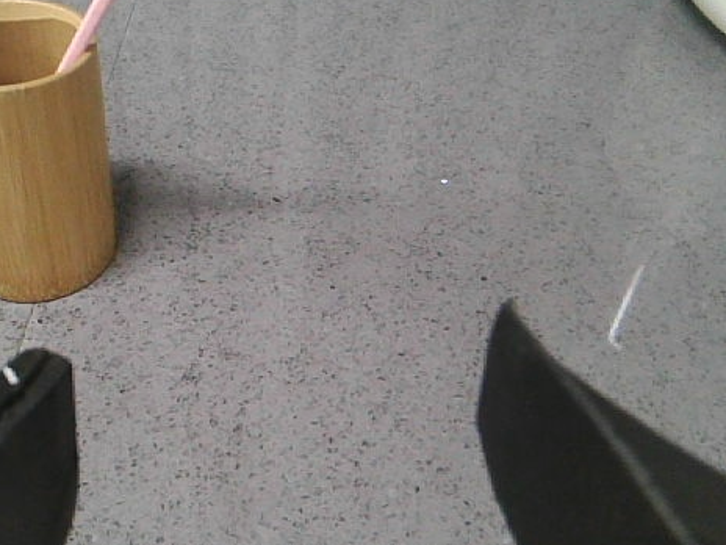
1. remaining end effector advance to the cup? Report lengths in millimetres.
217
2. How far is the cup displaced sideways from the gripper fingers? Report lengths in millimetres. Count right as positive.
-108
